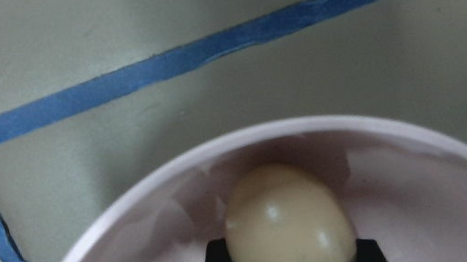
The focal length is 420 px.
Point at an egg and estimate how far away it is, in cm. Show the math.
Pixel: (291, 236)
Opposite edges: (226, 242), (355, 242)
Size in pixels = 355 − 226 = 129 px
True size ≈ 4.4 cm
Depth = focal length × true size ÷ size in pixels = 420 × 4.4 ÷ 129 = 14.3 cm
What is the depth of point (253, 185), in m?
0.15
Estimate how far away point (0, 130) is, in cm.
15.2
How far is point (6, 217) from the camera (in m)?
0.16
